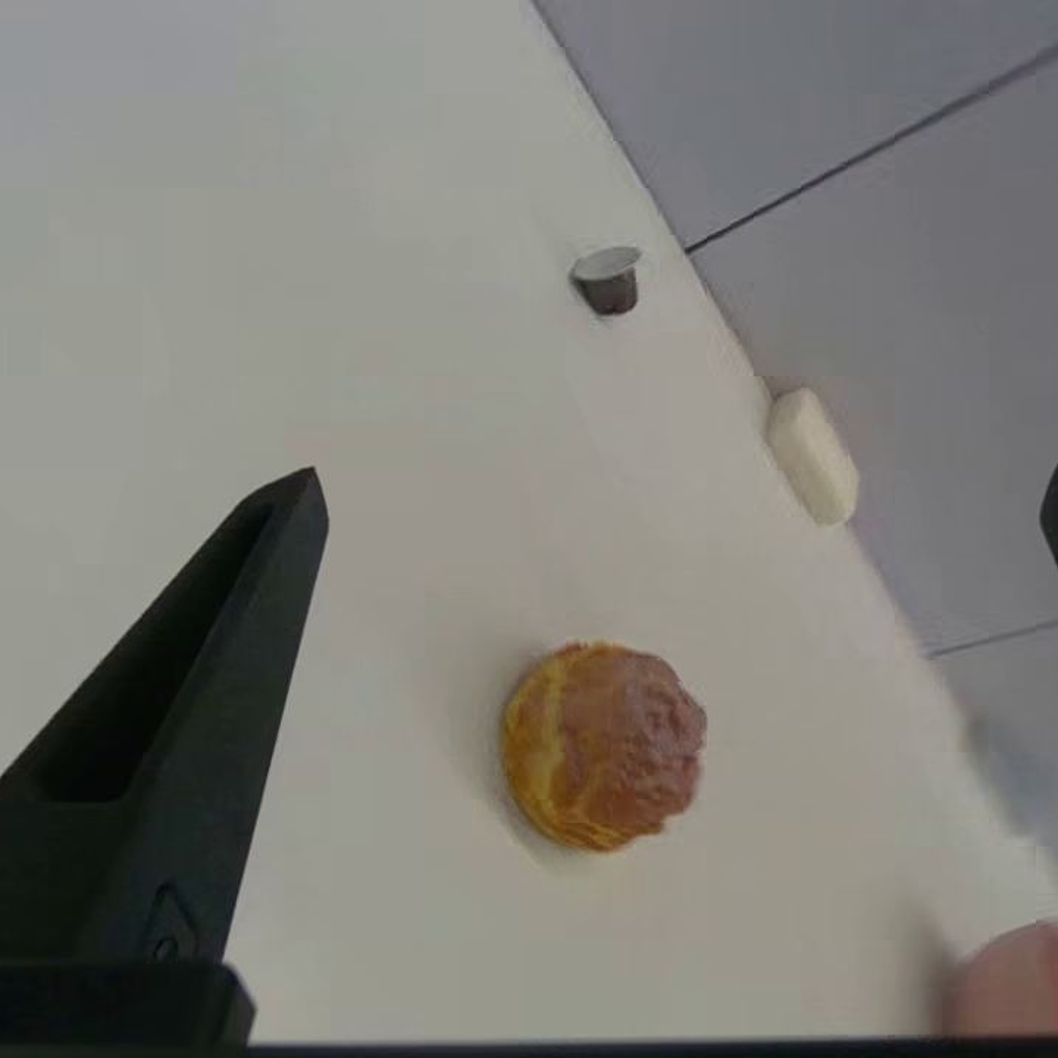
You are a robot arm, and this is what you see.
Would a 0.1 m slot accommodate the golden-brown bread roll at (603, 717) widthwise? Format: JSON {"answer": true}
